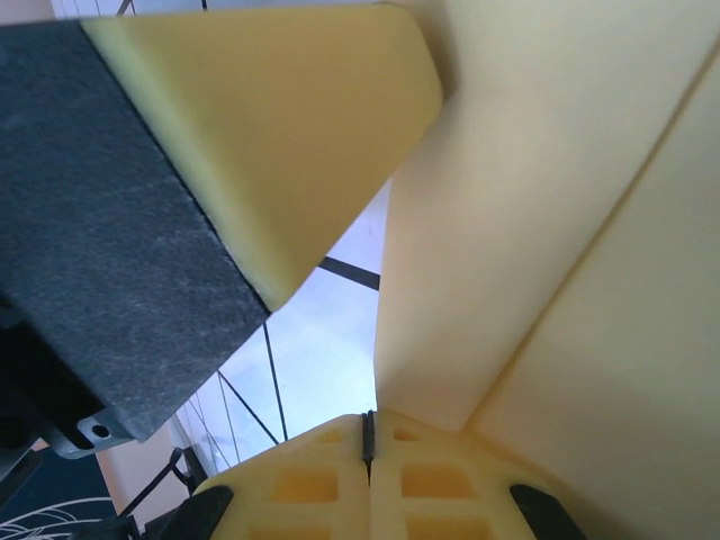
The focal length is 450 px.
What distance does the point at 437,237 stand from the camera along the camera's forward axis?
0.078 meters

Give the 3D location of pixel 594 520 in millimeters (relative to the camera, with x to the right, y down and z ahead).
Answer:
(35, 37, 66)

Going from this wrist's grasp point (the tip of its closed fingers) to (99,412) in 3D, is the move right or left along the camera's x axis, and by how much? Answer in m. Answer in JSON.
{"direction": "left", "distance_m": 0.046}

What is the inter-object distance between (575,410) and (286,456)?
4.5cm

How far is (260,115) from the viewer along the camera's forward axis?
48 millimetres

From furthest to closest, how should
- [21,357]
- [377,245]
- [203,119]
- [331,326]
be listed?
[331,326] > [377,245] > [21,357] > [203,119]

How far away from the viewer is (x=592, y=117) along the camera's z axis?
0.167 ft

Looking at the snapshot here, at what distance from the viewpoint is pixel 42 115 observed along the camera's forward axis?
4.5cm

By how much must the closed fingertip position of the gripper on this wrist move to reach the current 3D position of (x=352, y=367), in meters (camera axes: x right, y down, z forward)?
(-0.004, -0.010, 0.026)

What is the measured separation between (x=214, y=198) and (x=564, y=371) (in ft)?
0.173

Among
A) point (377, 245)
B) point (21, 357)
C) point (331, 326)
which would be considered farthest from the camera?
point (331, 326)

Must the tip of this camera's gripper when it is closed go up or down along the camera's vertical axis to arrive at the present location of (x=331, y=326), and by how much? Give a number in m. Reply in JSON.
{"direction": "up", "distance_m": 0.020}

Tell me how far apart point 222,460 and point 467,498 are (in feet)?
1.140

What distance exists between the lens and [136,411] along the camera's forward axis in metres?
0.063

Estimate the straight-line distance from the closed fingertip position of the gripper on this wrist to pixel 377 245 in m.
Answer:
0.041

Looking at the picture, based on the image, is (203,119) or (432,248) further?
(432,248)

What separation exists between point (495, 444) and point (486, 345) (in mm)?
19

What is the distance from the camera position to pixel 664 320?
50 millimetres

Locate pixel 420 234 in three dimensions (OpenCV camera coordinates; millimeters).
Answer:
(11, -7, 81)

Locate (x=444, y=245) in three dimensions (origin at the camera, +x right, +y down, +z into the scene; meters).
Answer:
(0.015, -0.005, 0.076)

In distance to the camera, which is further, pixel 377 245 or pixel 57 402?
pixel 377 245

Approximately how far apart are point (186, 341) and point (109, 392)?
0.015 metres

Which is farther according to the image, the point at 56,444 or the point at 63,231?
the point at 56,444

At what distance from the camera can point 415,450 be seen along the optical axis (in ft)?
0.240

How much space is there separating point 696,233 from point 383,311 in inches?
2.32

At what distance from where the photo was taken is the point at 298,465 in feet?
0.231

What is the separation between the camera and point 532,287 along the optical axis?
6.4 cm
